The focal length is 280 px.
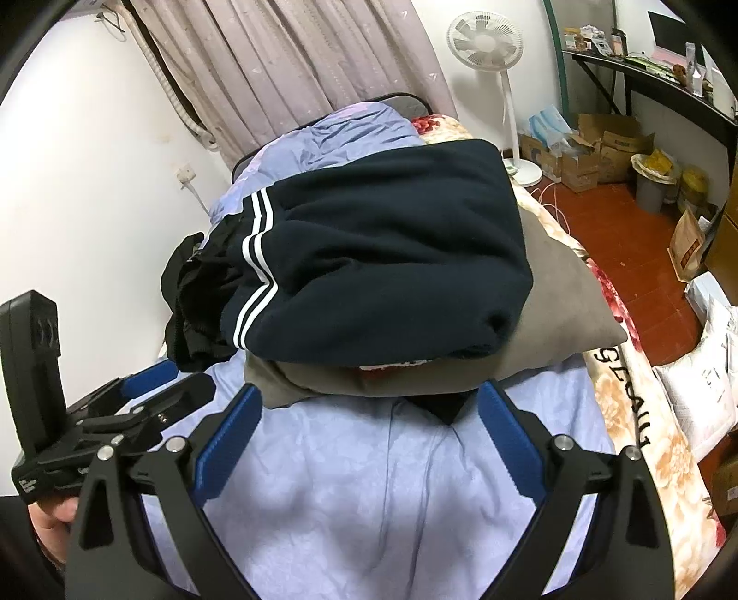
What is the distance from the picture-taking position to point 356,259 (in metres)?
0.258

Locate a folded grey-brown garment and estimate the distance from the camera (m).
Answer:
[558,304], 0.221 m

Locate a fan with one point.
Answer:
(485, 41)

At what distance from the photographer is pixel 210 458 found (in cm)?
6.5

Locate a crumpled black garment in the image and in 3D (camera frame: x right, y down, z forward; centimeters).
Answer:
(199, 295), at (-29.1, -2.1, 40.8)

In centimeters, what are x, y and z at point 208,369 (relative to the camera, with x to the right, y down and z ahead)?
(-28.7, 10.6, 42.4)

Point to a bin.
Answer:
(651, 180)

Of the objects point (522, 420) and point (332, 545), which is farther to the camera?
point (332, 545)

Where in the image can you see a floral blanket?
[646,438]

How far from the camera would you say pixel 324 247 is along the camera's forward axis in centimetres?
25.9

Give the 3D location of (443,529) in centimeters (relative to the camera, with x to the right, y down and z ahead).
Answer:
(7.6, 23.5, 22.4)

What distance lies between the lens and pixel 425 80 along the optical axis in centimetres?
95.7

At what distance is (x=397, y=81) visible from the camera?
1026 millimetres

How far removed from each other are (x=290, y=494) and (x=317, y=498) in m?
0.037

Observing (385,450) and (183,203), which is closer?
(385,450)

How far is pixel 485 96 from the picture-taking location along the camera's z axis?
41.65 inches

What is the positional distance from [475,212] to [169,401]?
0.862ft

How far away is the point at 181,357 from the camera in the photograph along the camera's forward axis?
1.343ft

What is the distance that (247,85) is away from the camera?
930 millimetres

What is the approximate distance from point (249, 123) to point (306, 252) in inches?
52.44

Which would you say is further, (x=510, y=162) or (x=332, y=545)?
(x=510, y=162)

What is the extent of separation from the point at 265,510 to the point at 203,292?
0.354 meters
